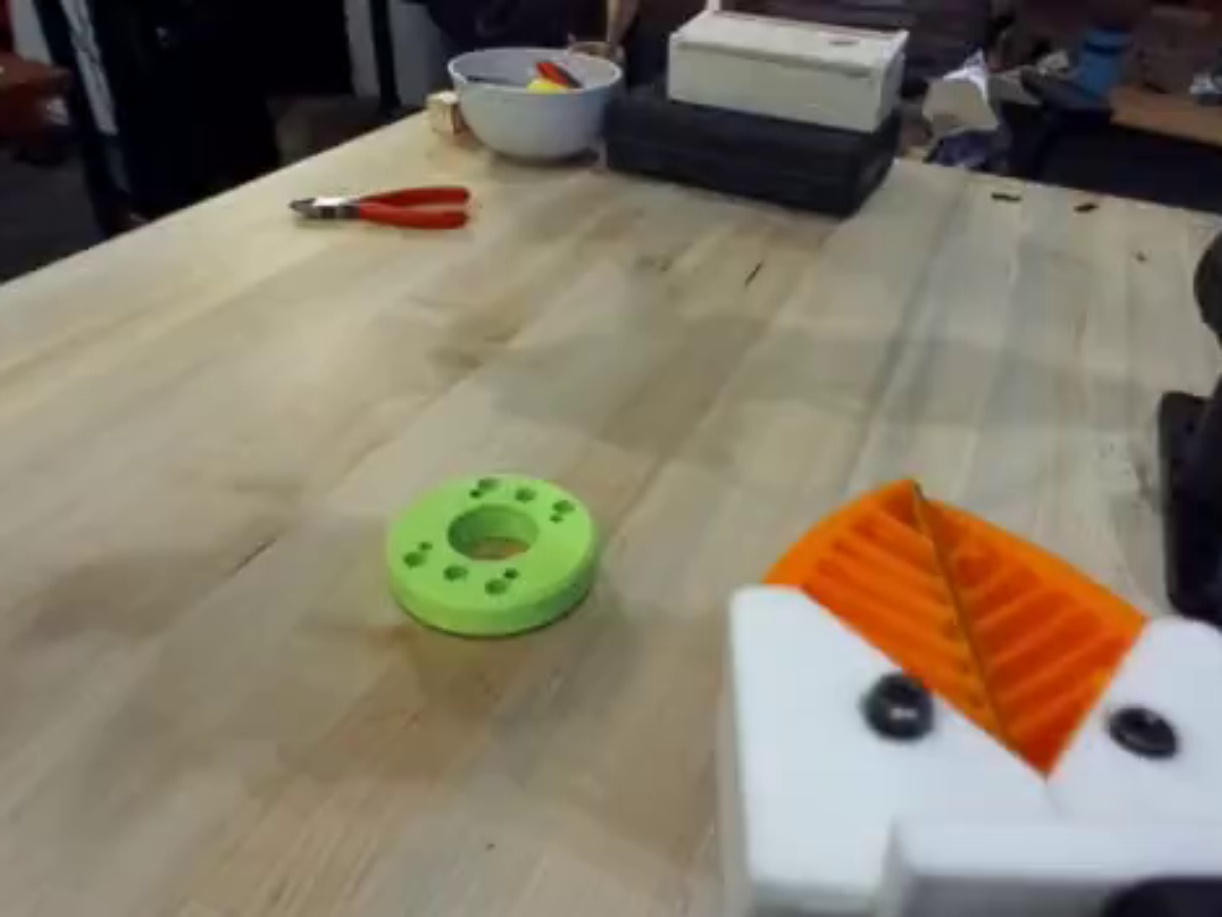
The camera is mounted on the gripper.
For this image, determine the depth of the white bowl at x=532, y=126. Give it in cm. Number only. 81.2
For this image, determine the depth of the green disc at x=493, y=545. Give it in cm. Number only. 42.1
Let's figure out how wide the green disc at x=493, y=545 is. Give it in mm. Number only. 86
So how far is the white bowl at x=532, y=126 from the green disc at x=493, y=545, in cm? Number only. 51.5
